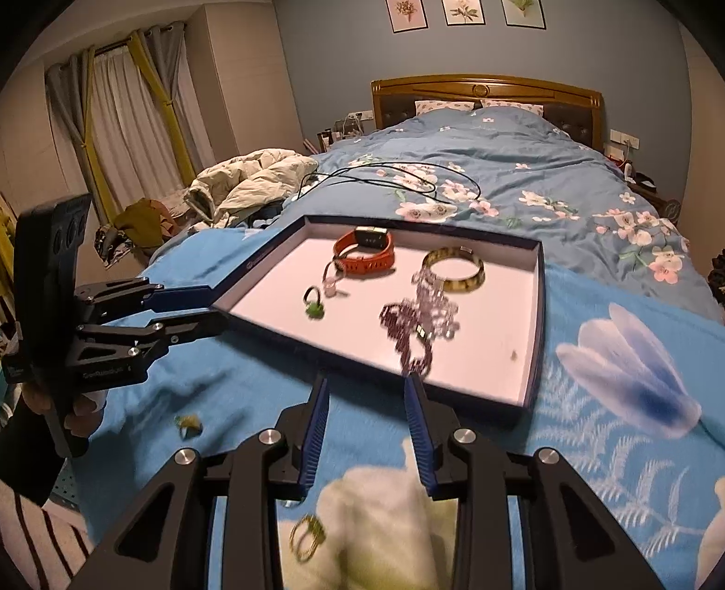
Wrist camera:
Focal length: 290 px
Q1. Where along the depth axis is the tray seen at (536, 345), counting from the camera (inches)? A rough figure will do. Number only.
A1. 6

Q2. Less than 19 inches from the camera: is that where the purple beads seen at (406, 331) is? Reply YES or NO.
A2. YES

Q3. What's the extra depth of the green charm seen at (315, 308) beyond the point at (162, 308) (inches)? A rough figure will do. Number only.
A3. 3

Q4. The beige jacket seen at (252, 178) vs the point at (589, 360): is the first one nearer the camera? Reply YES or NO.
A4. NO

Q5. The point at (328, 330) is how far from the camera (inches)? A rough figure will do. Number only.
A5. 10

Q6. please estimate depth for the point at (182, 350)
Measure in inches. A rough figure will do. Number only.
A6. 10

